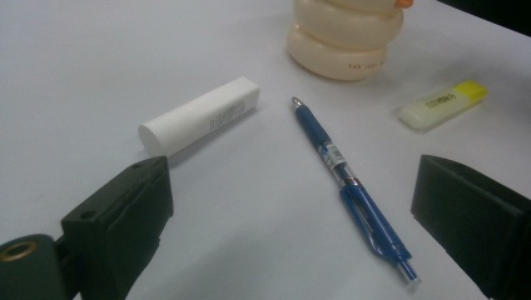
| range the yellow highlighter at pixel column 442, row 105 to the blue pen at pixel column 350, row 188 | 14.1 centimetres |
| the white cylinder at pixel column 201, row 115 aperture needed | 2.3 centimetres |
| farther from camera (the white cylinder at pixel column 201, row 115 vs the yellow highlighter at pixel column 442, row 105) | the yellow highlighter |
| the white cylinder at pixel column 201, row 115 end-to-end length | 9.0 centimetres |
